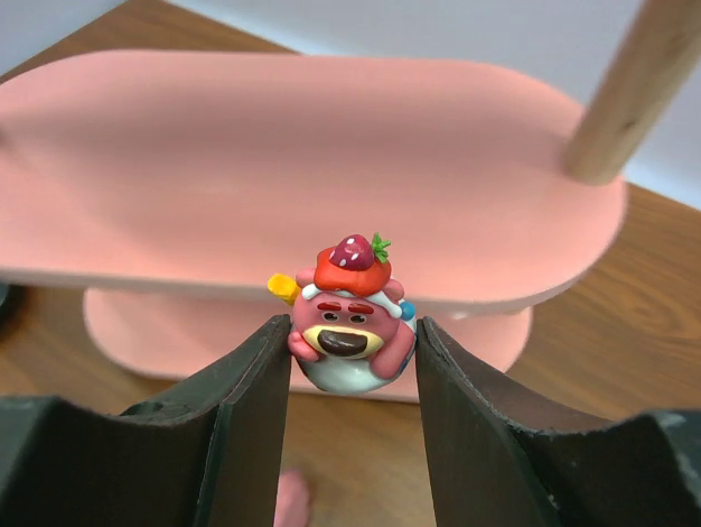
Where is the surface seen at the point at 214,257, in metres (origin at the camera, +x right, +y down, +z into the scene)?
(-0.066, -0.003, 0.214)

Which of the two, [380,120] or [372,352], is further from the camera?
[380,120]

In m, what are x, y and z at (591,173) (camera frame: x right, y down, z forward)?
(0.124, -0.046, 0.224)

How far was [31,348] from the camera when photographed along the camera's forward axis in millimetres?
400

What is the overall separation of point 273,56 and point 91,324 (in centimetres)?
27.1

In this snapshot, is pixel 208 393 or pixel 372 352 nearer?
pixel 208 393

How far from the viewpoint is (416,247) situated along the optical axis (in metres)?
0.21

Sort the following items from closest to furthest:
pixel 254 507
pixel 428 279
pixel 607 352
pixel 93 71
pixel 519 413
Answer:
pixel 519 413 < pixel 254 507 < pixel 428 279 < pixel 93 71 < pixel 607 352

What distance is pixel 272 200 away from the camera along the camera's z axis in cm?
23.2

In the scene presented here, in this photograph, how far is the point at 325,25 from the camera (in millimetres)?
595

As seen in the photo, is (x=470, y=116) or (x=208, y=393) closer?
(x=208, y=393)

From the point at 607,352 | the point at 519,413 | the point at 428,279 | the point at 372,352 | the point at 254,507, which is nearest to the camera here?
the point at 519,413

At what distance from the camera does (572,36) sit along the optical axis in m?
0.43

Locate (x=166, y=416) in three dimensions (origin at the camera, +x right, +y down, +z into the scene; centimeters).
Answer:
(-2.8, 2.3, 6.7)

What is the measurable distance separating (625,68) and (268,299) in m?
0.18

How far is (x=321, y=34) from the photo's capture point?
609mm

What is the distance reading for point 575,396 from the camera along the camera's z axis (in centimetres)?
36.0

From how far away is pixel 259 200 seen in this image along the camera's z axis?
0.761 ft

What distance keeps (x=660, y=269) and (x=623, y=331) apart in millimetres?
86

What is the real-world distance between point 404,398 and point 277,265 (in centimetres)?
18.6

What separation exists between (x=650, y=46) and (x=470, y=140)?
0.309ft

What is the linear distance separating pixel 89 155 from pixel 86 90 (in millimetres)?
63

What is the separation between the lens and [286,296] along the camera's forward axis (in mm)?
127
